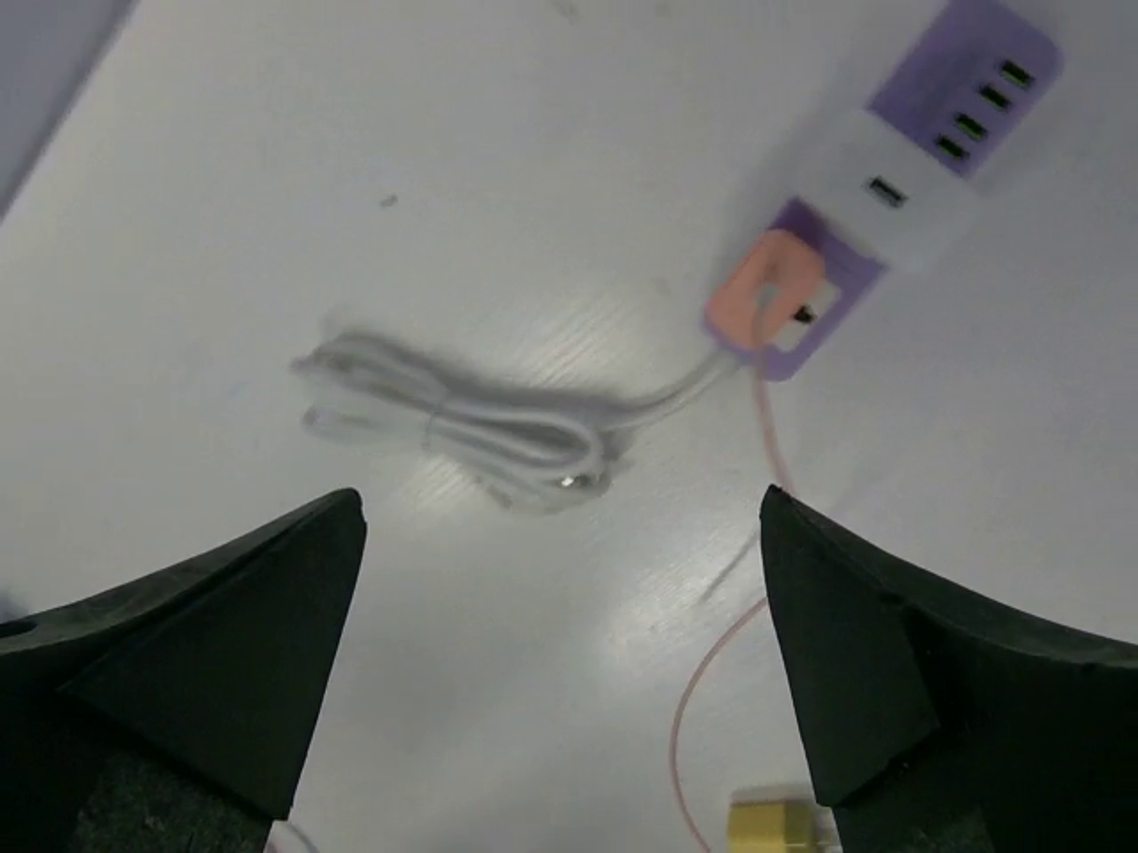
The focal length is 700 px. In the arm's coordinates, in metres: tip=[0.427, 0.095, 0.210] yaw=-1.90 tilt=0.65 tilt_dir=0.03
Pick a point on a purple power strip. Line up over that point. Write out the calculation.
Purple power strip: pixel (953, 63)
Spot straight below the gripper: (683, 353)
Offset right in the picture ≈ 0.101 m
Offset up in the picture ≈ 0.117 m
Picture right, in the arm's axes = (cos(yaw), sin(yaw)) = (cos(-1.90), sin(-1.90)) = (-0.323, -0.946)
Picture up, in the arm's axes = (-sin(yaw), cos(yaw)) = (0.946, -0.323)
Move = offset right · picture right + offset up · picture up = 0.101 · (-0.323, -0.946) + 0.117 · (0.946, -0.323) = (0.078, -0.133) m
New position = tip + move = (0.427, 0.095) + (0.078, -0.133) = (0.505, -0.038) m
Length of the move = √(0.078² + (-0.133)²) = 0.154 m
Lined up already (within 0.02 m)? 0.154 ≥ 0.02, so no
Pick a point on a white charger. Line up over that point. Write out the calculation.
White charger: pixel (886, 196)
Spot straight below the gripper: (683, 353)
Offset right in the picture ≈ 0.073 m
Offset up in the picture ≈ 0.067 m
Picture right, in the arm's axes = (cos(yaw), sin(yaw)) = (cos(-1.90), sin(-1.90)) = (-0.323, -0.946)
Picture up, in the arm's axes = (-sin(yaw), cos(yaw)) = (0.946, -0.323)
Move = offset right · picture right + offset up · picture up = 0.073 · (-0.323, -0.946) + 0.067 · (0.946, -0.323) = (0.040, -0.091) m
New position = tip + move = (0.427, 0.095) + (0.040, -0.091) = (0.467, 0.004) m
Length of the move = √(0.040² + (-0.091)²) = 0.099 m
Lined up already (within 0.02 m)? 0.099 ≥ 0.02, so no
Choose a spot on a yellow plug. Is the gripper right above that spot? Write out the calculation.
Yellow plug: pixel (760, 827)
Spot straight below the gripper: (683, 353)
Offset right in the picture ≈ 0.053 m
Offset up in the picture ≈ -0.254 m
Picture right, in the arm's axes = (cos(yaw), sin(yaw)) = (cos(-1.90), sin(-1.90)) = (-0.323, -0.946)
Picture up, in the arm's axes = (-sin(yaw), cos(yaw)) = (0.946, -0.323)
Move = offset right · picture right + offset up · picture up = 0.053 · (-0.323, -0.946) + (-0.254) · (0.946, -0.323) = (-0.257, 0.032) m
New position = tip + move = (0.427, 0.095) + (-0.257, 0.032) = (0.170, 0.127) m
Length of the move = √((-0.257)² + 0.032²) = 0.259 m
Lined up (within 0.02 m)? 0.259 ≥ 0.02, so no
